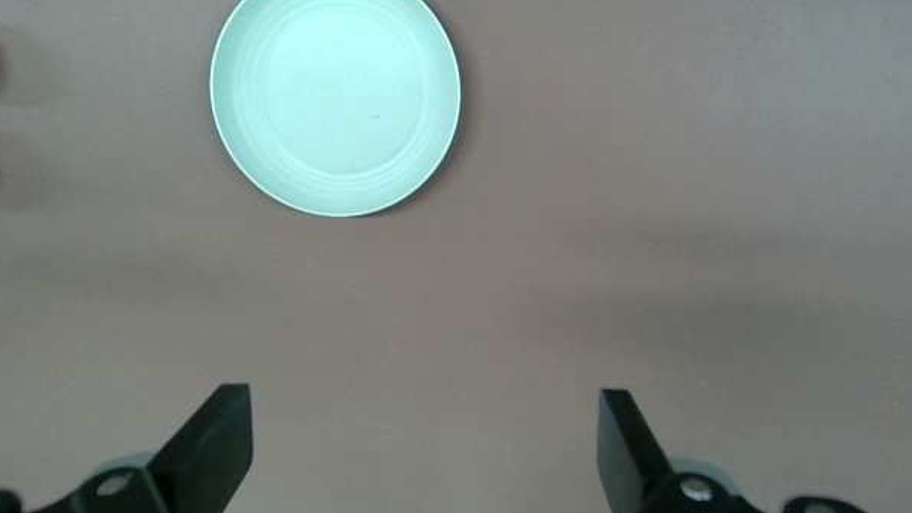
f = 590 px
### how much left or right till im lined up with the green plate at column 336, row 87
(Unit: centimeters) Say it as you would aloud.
left eleven centimetres

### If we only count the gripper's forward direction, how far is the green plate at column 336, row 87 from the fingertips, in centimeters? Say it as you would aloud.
forty centimetres

